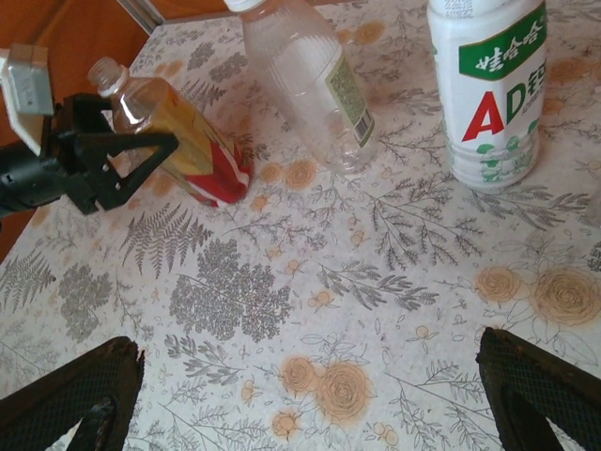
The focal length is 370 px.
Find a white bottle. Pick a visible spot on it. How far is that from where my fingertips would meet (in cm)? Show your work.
Where the fingertips would meet: at (309, 351), depth ≈ 9.6 cm
White bottle: at (486, 41), depth ≈ 18.0 cm
Ahead = object depth - fingertip depth = 18.0 - 9.6 = 8.4 cm
Right of the fingertips ≈ 9.0 cm
Down from the fingertips ≈ -12.5 cm
Distance = √(ahead² + right² + down²) = √(8.4² + 9.0² + (-12.5)²) = 17.5 cm
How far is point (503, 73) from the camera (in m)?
0.193
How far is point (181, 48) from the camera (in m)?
0.650
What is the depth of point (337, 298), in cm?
31.9
